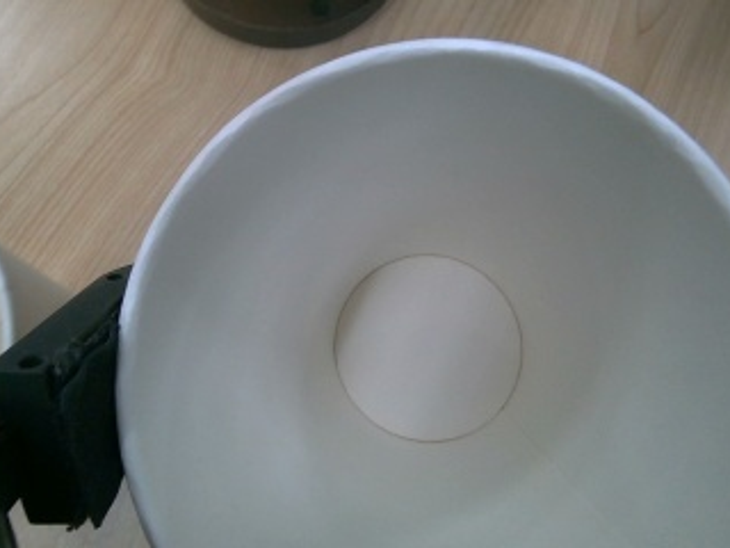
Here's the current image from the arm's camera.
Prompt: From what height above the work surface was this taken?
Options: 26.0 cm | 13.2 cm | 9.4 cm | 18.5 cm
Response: 18.5 cm

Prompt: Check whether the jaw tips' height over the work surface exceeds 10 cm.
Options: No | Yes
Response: No

